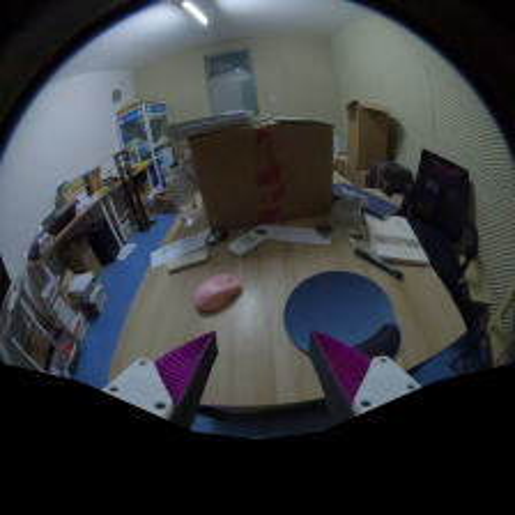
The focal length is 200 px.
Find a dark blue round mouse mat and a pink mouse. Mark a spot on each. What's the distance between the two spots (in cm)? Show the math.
Dark blue round mouse mat: at (343, 306), depth ≈ 36.2 cm
Pink mouse: at (219, 293), depth ≈ 39.8 cm
Gap in the image plane ≈ 24.7 cm
Depth gap = 39.8 - 36.2 = 3.6 cm
Distance = √(gap in the image plane² + depth gap²) = √(24.7² + 3.6²) = 25.0 cm
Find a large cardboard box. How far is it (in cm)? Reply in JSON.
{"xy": [260, 171], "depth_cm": 53.0}
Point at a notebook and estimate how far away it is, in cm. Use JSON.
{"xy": [396, 237], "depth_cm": 49.2}
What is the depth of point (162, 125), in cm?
277.0
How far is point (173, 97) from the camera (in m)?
2.664
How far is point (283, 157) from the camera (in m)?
0.513
